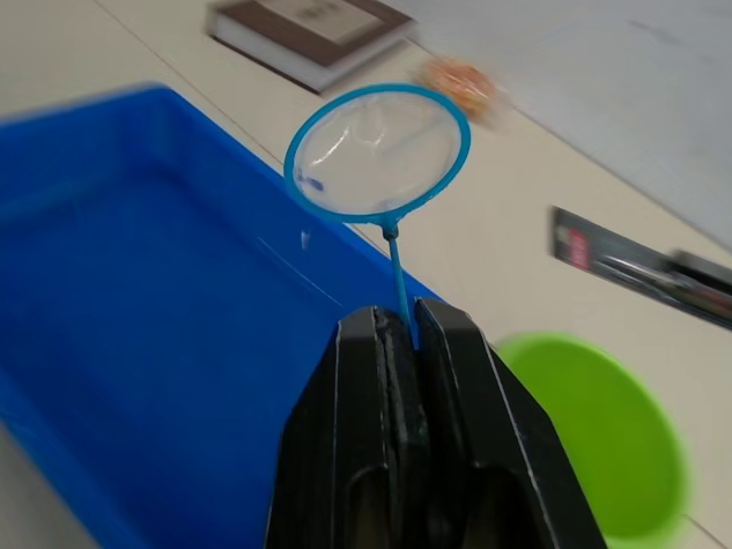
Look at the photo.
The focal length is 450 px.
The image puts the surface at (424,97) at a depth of 197 millimeters.
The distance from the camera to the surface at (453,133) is 181 millimeters.
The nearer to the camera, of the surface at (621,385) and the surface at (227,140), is the surface at (621,385).
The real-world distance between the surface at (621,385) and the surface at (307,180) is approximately 194 millimeters.
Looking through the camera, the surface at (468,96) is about 536 millimeters away.
